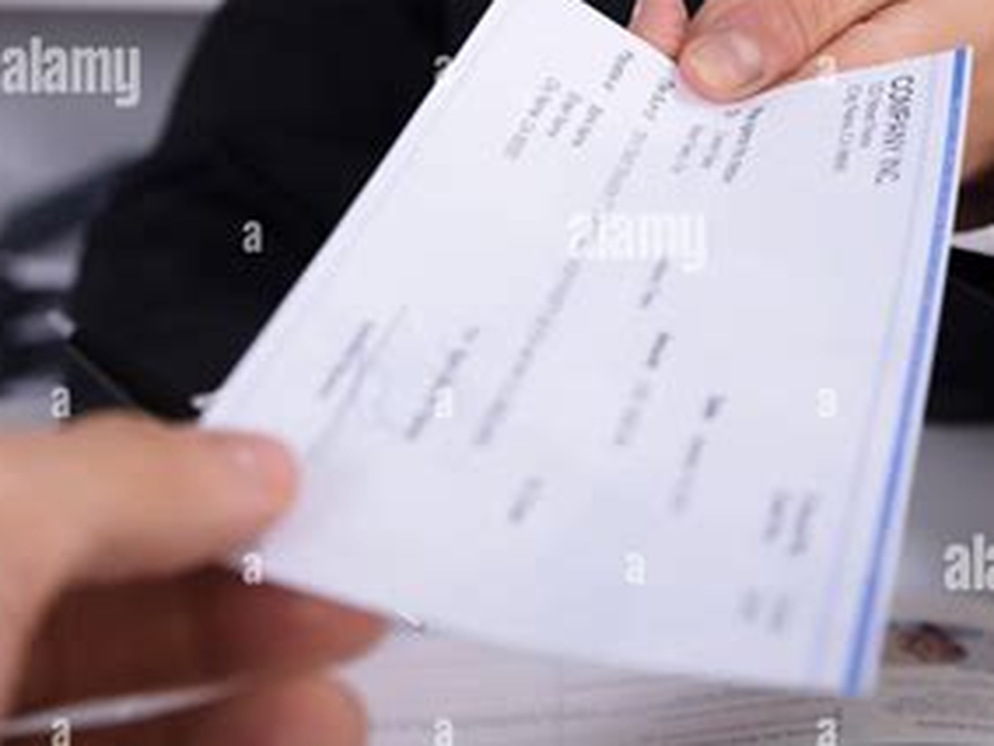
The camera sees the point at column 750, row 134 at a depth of 699 millimetres.
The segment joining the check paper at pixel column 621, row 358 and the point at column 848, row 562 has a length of 77 millimetres.
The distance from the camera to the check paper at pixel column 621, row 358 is 582 millimetres.
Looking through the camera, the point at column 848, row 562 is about 529 millimetres away.
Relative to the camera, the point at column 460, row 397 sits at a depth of 570 millimetres.
